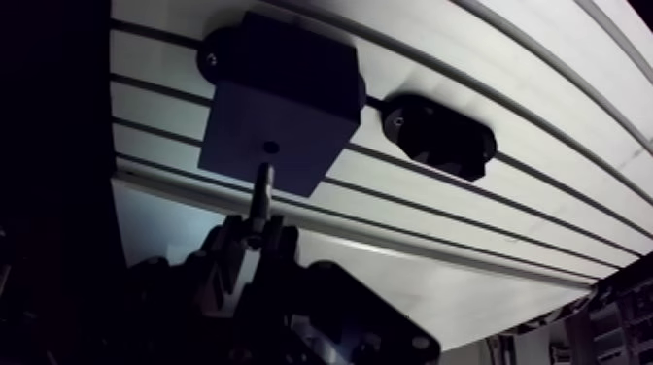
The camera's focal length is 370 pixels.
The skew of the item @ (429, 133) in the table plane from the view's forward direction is 84 degrees.
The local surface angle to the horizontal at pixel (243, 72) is 90 degrees.
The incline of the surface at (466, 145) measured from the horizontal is 75 degrees.
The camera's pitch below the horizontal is 37 degrees.
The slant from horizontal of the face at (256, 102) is 1 degree.
